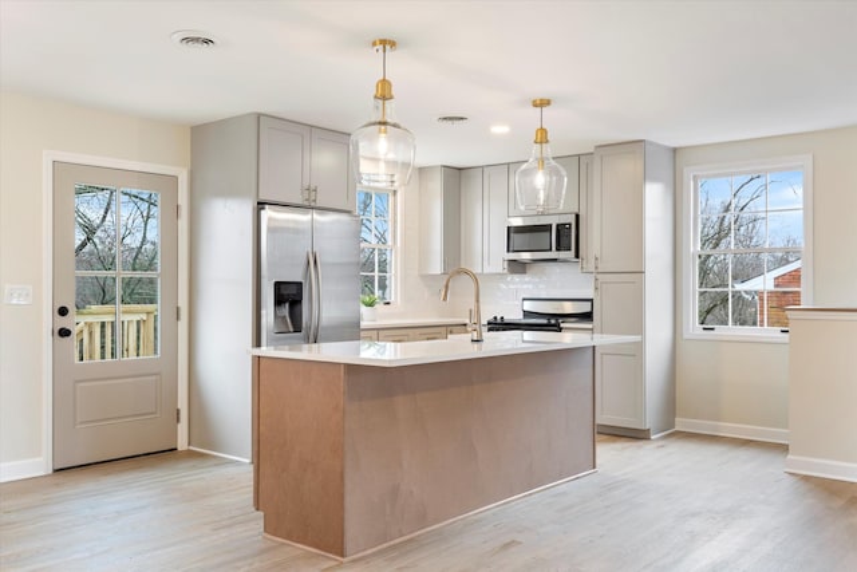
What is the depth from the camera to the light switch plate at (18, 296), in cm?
454.3
